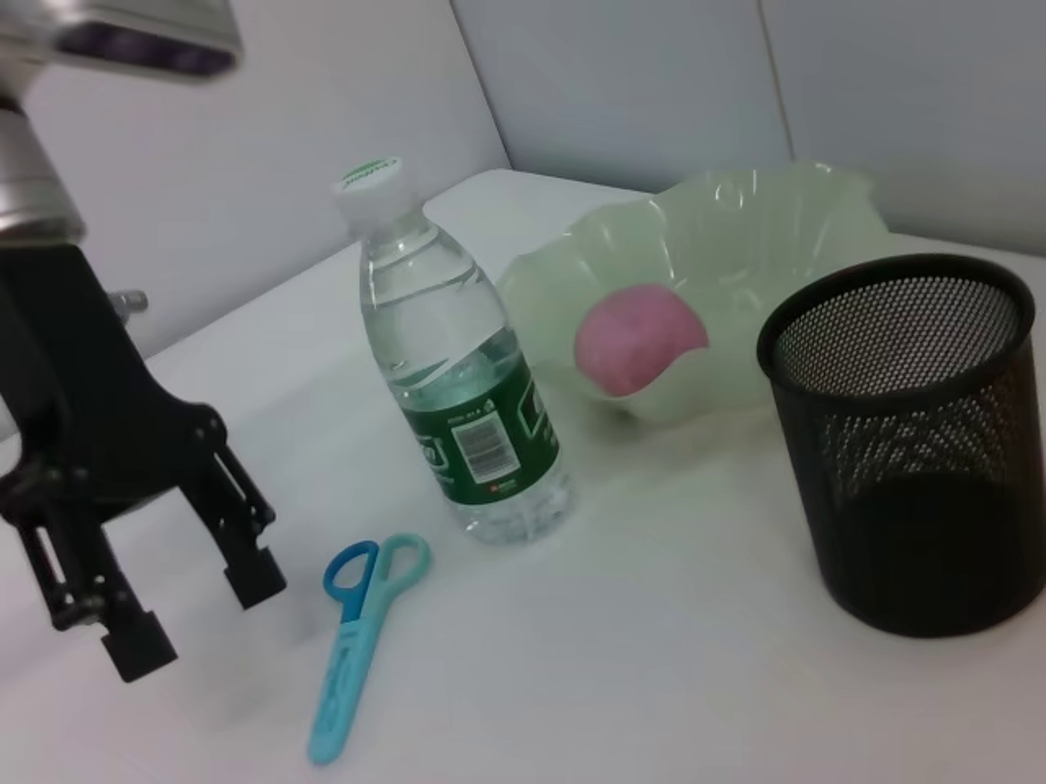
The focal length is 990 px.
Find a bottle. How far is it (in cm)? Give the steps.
Pixel: (445, 350)
Opposite edges: (367, 163), (526, 539)
Apparent size = √((526 − 367)² + (539 − 163)²) = 408 px
True size ≈ 17.9 cm
Distance = focal length × true size ÷ apparent size = 990 × 17.9 ÷ 408 = 43.4 cm
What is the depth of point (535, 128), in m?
0.880
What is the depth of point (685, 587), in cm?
39.4
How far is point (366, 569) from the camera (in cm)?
46.6
